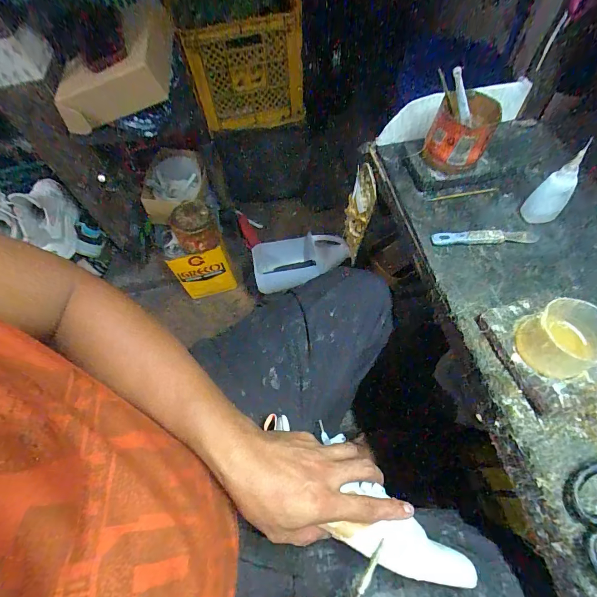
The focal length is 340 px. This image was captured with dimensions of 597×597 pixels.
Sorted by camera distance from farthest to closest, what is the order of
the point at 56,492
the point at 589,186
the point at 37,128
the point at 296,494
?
1. the point at 37,128
2. the point at 589,186
3. the point at 296,494
4. the point at 56,492

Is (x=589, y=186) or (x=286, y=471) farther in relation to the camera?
(x=589, y=186)

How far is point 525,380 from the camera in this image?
0.342 meters

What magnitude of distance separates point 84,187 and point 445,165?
848 millimetres

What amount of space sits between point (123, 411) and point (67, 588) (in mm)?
110

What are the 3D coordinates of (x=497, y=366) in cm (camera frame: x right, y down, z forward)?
(21.2, 7.2, 36.3)

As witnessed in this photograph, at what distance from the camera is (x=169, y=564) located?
0.242 metres

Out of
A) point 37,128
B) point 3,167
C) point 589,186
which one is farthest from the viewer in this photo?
point 3,167

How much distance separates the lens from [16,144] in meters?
0.773

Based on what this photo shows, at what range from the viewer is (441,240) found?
444 millimetres

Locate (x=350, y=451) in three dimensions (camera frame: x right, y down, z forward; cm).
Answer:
(5.4, 15.6, 34.9)

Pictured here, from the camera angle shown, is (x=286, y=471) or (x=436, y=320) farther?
(x=436, y=320)

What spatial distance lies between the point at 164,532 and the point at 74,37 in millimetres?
826

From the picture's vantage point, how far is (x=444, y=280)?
0.417 metres

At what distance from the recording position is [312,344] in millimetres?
464

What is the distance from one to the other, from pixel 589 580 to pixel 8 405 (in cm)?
44.2

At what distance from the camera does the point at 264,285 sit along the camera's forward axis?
95.8cm

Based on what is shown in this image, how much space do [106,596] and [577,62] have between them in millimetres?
745

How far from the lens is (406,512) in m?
0.320

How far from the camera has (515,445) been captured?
33.4 centimetres

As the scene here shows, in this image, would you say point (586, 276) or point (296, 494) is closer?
point (296, 494)

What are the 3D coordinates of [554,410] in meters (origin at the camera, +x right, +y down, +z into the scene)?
(0.242, 0.106, 0.323)

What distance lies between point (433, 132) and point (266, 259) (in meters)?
0.601
